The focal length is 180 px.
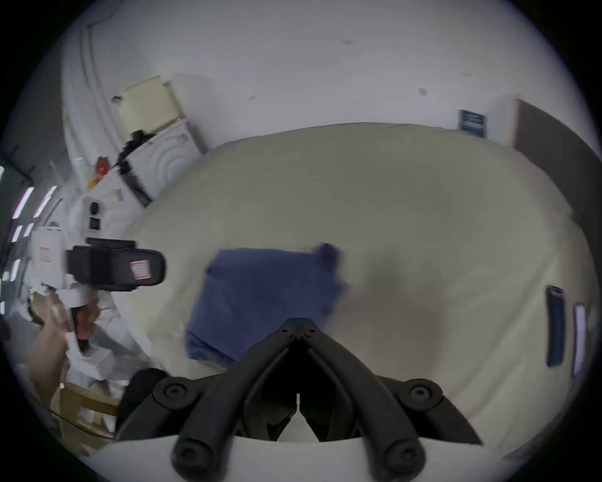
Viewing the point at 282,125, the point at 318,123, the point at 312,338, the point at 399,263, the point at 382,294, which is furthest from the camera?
the point at 282,125

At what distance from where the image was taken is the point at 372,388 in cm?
4.3

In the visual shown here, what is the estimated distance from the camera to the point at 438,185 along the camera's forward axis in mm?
322

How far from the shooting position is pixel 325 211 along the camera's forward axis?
348 millimetres

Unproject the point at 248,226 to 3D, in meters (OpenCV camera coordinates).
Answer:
(-0.114, -0.033, 0.377)

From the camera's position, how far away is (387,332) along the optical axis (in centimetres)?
18.7

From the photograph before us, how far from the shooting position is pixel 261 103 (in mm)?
882

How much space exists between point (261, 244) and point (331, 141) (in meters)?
0.547

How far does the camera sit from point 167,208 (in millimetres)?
620

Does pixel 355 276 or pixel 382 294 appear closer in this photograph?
pixel 382 294

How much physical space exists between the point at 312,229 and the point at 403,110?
2.960ft

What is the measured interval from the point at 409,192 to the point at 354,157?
23.0 centimetres

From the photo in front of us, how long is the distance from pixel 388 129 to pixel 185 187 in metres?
1.005

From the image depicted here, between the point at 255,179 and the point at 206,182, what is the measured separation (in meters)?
0.298

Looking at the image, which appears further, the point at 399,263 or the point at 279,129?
the point at 279,129

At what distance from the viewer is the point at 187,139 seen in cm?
104.5

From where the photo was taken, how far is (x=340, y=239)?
293mm

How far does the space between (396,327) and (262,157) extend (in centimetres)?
71.7

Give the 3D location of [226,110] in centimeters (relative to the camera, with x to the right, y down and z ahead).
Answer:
(-52.7, -92.4, 97.1)

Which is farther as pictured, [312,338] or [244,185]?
[244,185]

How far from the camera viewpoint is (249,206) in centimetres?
42.8

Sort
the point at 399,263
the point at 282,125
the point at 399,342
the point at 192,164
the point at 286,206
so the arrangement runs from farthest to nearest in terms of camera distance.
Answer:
the point at 192,164, the point at 282,125, the point at 286,206, the point at 399,263, the point at 399,342

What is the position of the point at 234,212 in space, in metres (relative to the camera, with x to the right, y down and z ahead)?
(-0.168, -0.072, 0.428)
